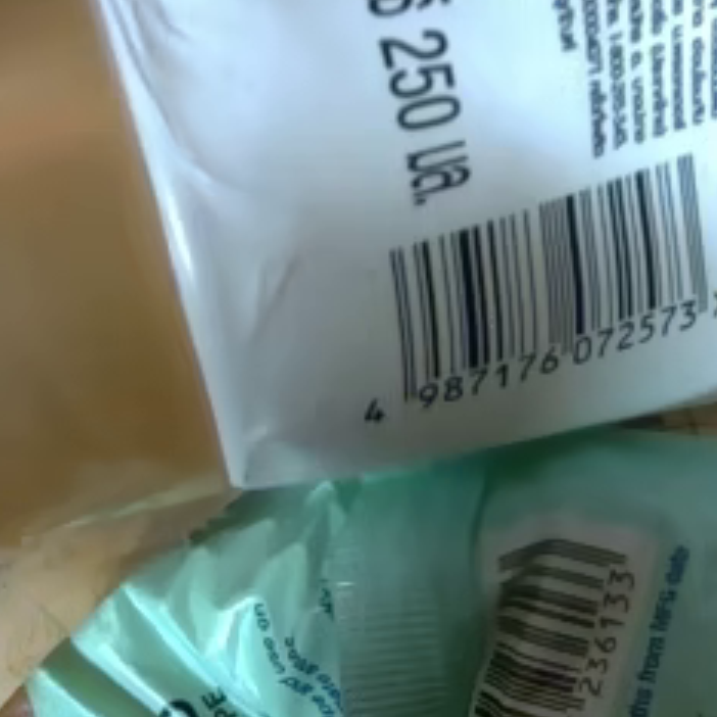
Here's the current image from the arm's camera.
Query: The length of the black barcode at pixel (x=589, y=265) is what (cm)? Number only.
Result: 2.3
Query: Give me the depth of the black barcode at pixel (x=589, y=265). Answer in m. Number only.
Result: 0.072
